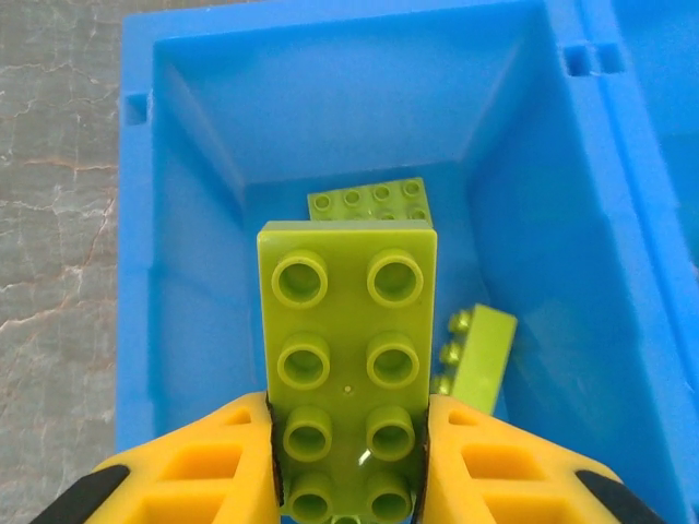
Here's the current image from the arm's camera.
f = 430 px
Operator: Work out how far point (597,411) is from the camera's viewpoint. Answer in cm.
Robot: 13.8 centimetres
Operator: What depth would a depth sensor at the camera report for point (182,242) in cm?
Robot: 14.8 centimetres
Operator: Point (429,468) is how far from point (182,242) in cm?
Robot: 11.3 centimetres
Operator: Along the viewing direction, how far away is point (23,391) in cm?
Robot: 22.2 centimetres
